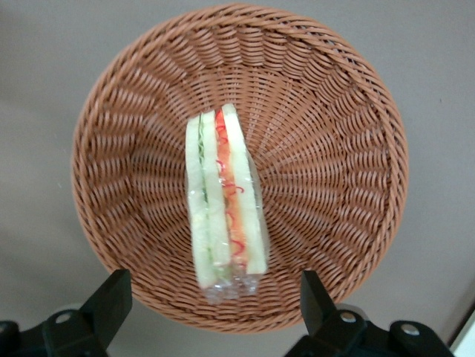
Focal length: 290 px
The distance separating the sandwich at [223, 201] from the fingertips is 5.8 centimetres.
Distance from the claw tips to the basket at [334, 149] is estimated at 17.9 centimetres.
